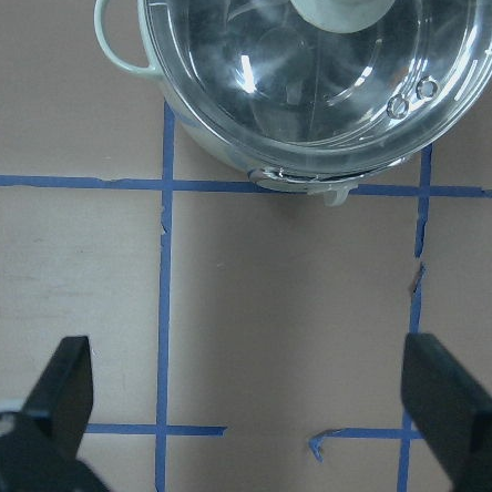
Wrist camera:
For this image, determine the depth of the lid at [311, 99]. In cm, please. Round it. around 40 cm
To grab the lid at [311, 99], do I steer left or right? right
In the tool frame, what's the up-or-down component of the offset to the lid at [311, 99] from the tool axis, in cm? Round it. 8 cm up
